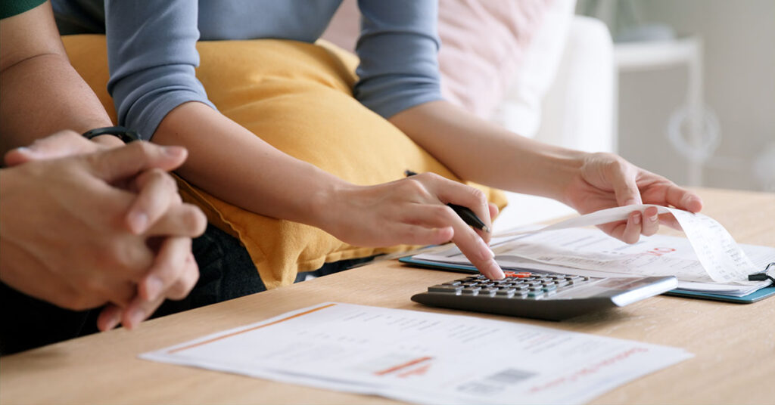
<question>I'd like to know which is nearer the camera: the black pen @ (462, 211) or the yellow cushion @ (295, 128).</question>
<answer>black pen</answer>
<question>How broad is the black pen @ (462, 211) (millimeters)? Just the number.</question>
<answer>9</answer>
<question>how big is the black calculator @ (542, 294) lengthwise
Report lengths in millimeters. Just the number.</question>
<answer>184</answer>
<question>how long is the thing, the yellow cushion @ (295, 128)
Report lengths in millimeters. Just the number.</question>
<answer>430</answer>
